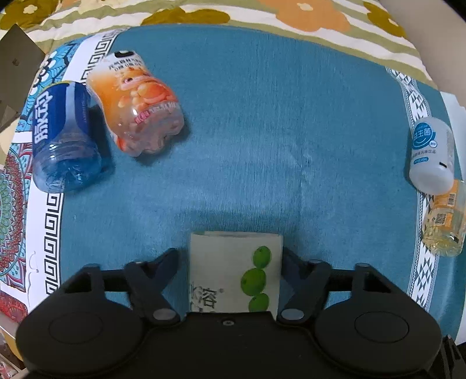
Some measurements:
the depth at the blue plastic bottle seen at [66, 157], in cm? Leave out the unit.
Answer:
12.4
